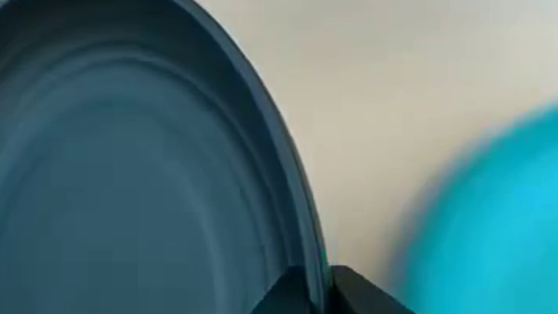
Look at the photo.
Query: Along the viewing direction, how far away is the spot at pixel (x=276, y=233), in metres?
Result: Approximately 0.140m.
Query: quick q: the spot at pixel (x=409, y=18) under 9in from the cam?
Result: no
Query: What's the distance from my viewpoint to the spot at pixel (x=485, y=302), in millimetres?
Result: The camera is 221mm from the spot at pixel (x=485, y=302).
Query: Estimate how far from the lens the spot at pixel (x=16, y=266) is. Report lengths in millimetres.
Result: Roughly 176mm.
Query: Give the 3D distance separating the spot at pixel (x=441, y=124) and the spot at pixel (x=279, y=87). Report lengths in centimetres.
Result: About 10.5cm.
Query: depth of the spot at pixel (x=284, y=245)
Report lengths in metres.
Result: Maybe 0.138m.
